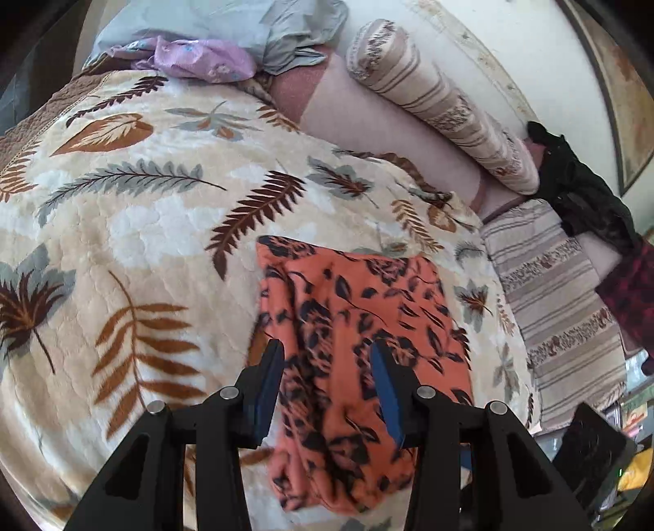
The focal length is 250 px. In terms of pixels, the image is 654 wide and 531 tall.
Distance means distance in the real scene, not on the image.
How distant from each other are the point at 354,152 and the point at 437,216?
11.12 inches

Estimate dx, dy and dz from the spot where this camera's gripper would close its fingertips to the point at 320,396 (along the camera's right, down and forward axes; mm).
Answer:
(-4, 53, 45)

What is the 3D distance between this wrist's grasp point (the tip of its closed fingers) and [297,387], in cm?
6.4

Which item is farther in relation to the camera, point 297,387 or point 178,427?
point 297,387

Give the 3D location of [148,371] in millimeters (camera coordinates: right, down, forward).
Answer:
(-125, 64, 135)

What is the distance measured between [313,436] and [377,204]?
0.41 m

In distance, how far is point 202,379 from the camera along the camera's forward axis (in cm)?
16.3

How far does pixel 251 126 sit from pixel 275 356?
0.43 meters

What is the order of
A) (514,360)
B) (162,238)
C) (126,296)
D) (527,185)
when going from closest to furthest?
(126,296) → (162,238) → (514,360) → (527,185)

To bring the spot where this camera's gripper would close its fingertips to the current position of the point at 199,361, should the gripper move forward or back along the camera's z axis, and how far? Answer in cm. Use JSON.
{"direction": "forward", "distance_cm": 3.9}

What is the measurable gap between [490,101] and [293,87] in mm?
799

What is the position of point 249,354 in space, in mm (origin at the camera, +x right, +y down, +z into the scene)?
(-65, 63, 198)

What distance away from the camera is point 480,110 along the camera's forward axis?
0.48 metres

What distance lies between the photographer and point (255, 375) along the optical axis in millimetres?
85

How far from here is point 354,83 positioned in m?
0.45

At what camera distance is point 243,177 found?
29.9 cm

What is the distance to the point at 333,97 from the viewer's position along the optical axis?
1.527ft

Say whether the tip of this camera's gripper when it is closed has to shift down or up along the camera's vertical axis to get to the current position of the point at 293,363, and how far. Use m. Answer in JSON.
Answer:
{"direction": "down", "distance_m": 0.029}

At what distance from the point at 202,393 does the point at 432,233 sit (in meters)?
0.55

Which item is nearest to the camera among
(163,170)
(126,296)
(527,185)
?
(126,296)

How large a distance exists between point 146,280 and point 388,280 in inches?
9.74

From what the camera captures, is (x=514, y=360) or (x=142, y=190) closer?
(x=142, y=190)

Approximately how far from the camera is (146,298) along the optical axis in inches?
6.57

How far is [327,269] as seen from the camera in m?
0.25

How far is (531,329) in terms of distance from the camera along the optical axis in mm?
561

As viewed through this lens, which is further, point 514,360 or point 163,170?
point 514,360

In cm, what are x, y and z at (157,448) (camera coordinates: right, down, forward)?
(-4.7, 4.7, 4.6)
